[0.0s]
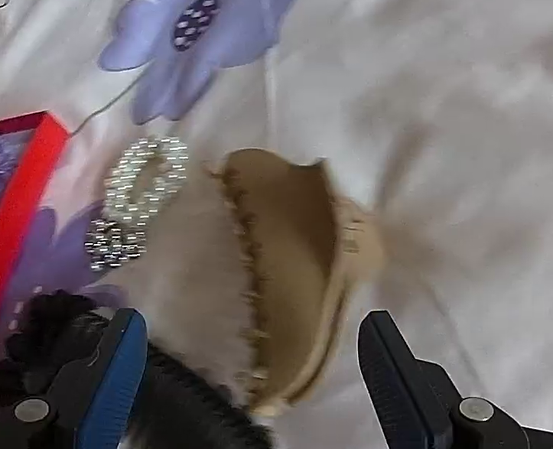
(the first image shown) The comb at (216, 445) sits 15.9 centimeters from the camera.
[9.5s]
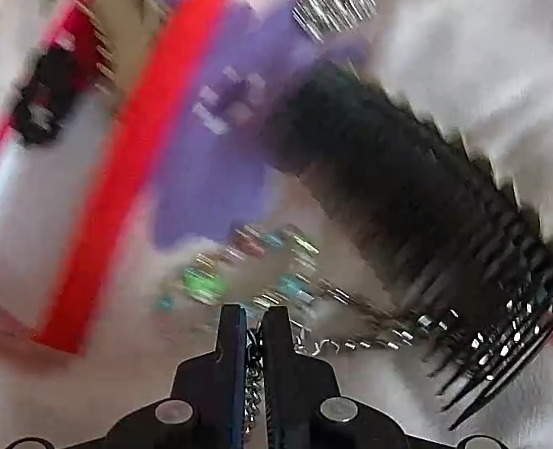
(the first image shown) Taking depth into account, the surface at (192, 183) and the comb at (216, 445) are 13.8 centimeters apart.
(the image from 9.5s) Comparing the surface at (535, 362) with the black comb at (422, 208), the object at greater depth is the black comb at (422, 208).
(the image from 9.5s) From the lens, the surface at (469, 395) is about 11.2 centimeters away.
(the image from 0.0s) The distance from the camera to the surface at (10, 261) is 27.0 centimeters.
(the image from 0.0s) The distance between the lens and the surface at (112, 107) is 32.1 centimeters.
